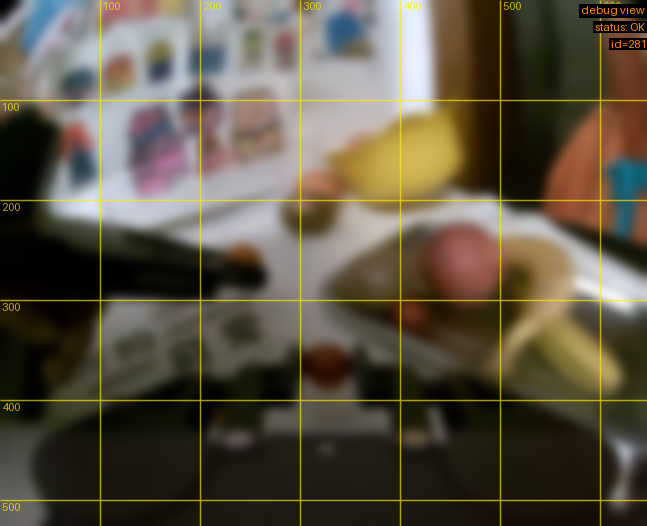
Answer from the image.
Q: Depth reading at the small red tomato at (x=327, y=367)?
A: It's 117 mm away.
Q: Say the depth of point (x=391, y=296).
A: 211 mm or so.
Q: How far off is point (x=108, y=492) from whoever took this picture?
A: The depth is 32 mm.
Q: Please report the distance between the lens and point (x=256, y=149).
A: 386 mm.
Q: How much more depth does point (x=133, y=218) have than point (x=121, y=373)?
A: About 123 mm further away.
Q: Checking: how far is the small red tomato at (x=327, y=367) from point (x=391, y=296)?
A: ~107 mm
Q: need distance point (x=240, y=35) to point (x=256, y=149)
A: It comes to 171 mm.
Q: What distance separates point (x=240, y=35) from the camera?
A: 290 mm from the camera.
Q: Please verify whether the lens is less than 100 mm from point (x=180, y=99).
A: No
